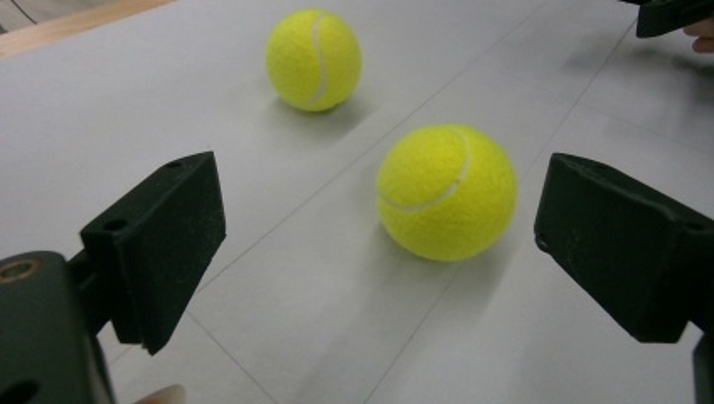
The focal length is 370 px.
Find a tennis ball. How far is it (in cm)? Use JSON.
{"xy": [445, 175], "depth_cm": 15.0}
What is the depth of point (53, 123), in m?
0.25
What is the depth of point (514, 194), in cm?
16.2
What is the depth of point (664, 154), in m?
0.26
